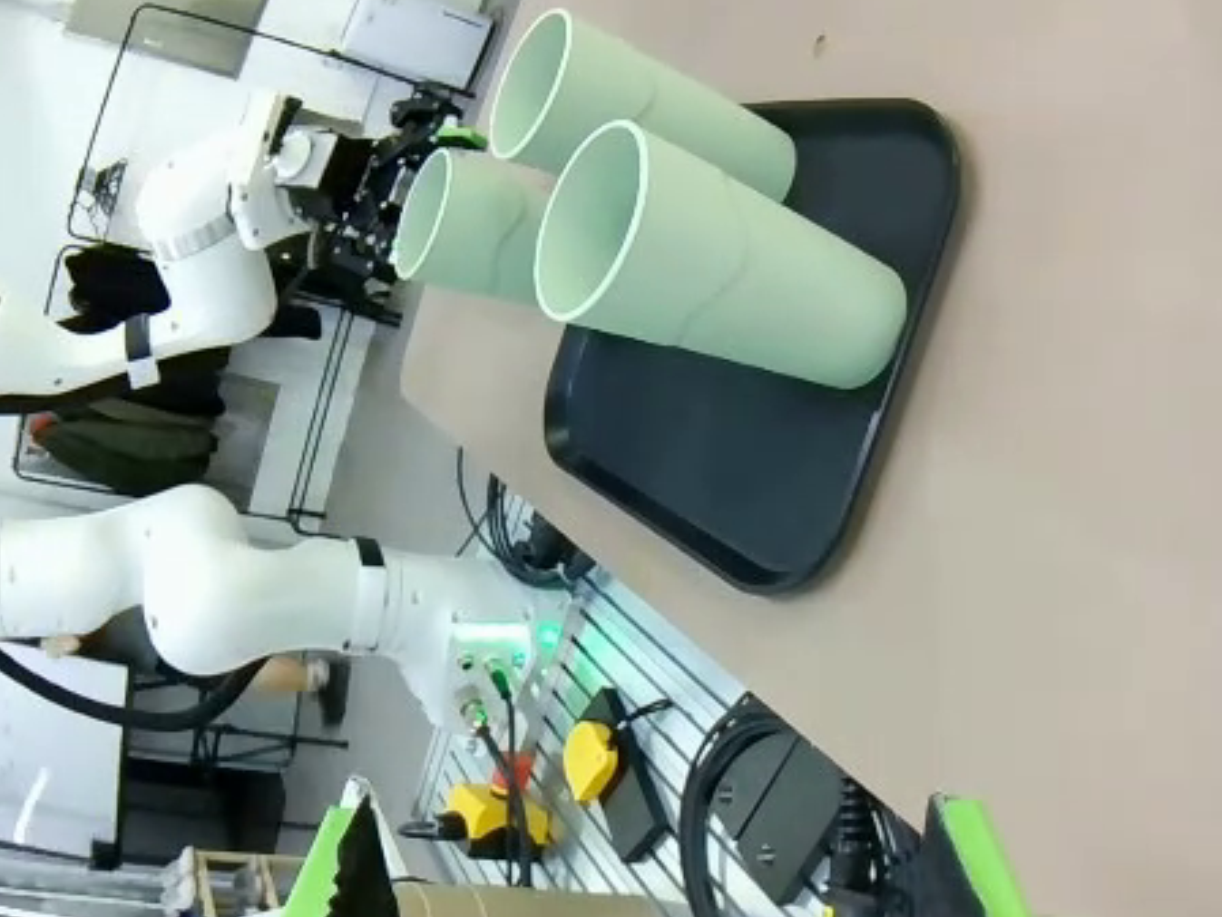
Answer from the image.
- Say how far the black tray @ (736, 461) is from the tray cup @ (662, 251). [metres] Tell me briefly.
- The real-world distance between the black tray @ (736, 461) and the tray cup @ (662, 251) is approximately 0.190 metres.
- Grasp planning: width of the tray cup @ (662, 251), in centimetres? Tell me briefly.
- To fit around the tray cup @ (662, 251), the fingers should spread 7.0 centimetres.
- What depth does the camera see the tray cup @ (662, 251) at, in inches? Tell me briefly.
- In camera coordinates, the tray cup @ (662, 251) has a depth of 13.8 inches.
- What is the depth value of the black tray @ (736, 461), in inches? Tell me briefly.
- The camera sees the black tray @ (736, 461) at a depth of 20.6 inches.
